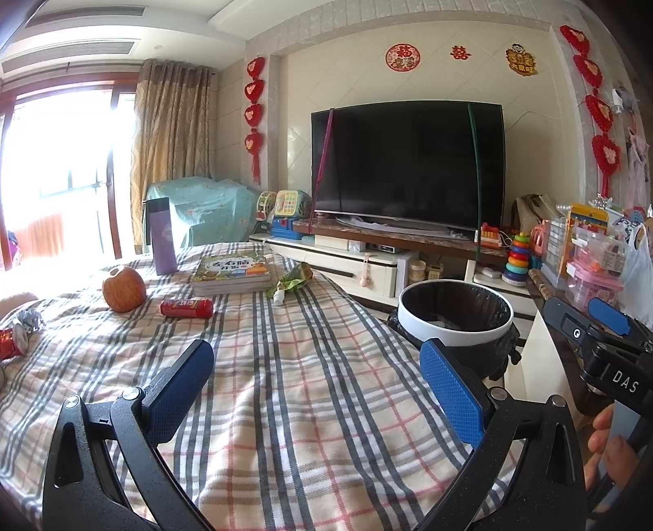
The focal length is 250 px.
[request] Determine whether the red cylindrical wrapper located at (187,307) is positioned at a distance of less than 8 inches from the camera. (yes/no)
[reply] No
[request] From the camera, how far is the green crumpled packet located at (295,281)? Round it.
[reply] About 18 inches
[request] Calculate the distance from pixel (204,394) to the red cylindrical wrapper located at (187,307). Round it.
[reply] About 7 inches
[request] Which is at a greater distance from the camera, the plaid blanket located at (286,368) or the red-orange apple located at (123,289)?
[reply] The red-orange apple
